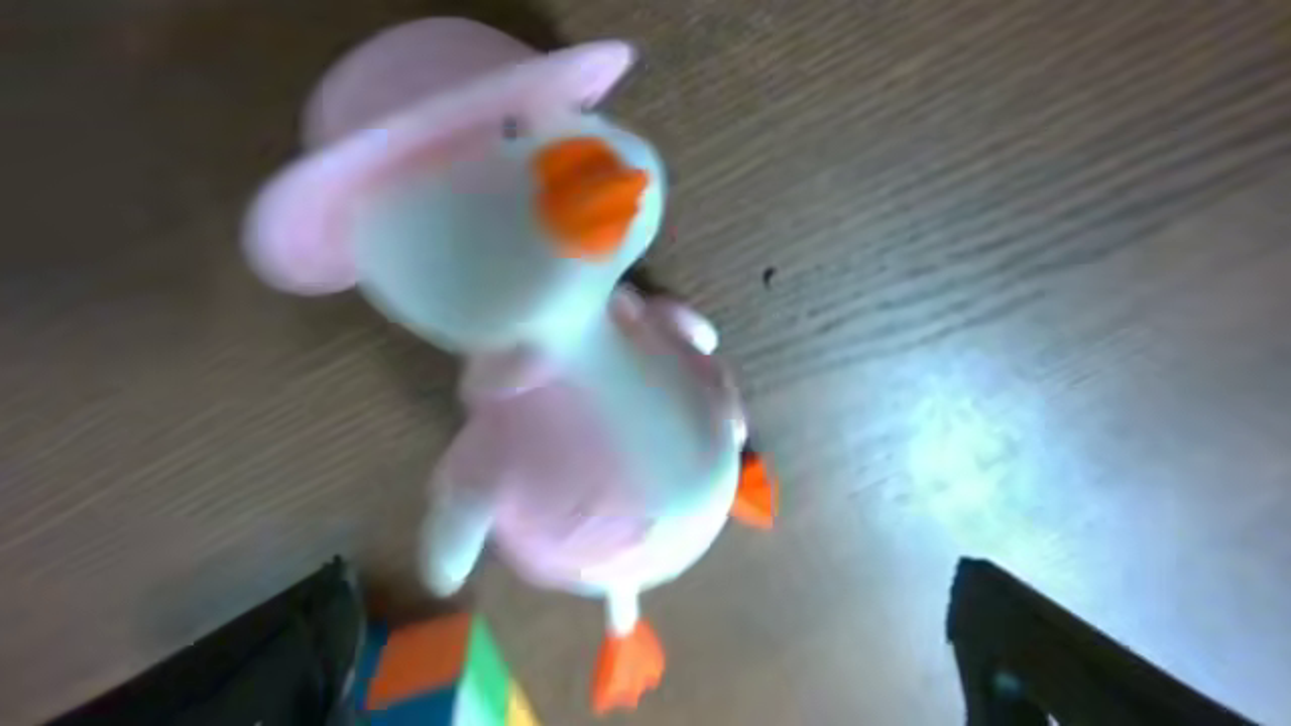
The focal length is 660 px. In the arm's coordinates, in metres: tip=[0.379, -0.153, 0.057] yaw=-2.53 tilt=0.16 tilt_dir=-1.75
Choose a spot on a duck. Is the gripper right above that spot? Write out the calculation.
Duck: at (565, 384)
Spot straight below the gripper: (630, 548)
Offset right in the image: about -0.010 m
Offset up in the image: about 0.027 m
Image right, in the arm's axes = (cos(yaw), sin(yaw)) = (cos(-2.53), sin(-2.53)) = (-0.819, -0.574)
Image up, in the arm's axes = (-sin(yaw), cos(yaw)) = (0.574, -0.819)
Move = offset right * image right + offset up * image up = -0.010 * (-0.819, -0.574) + 0.027 * (0.574, -0.819) = (0.024, -0.016) m
Goal = tip + move = (0.379, -0.153) + (0.024, -0.016) = (0.403, -0.169) m
Length of the move = sqrt(0.024^2 + (-0.016)^2) = 0.029 m
Lined up (within 0.02 m)? 0.029 >= 0.02, so no
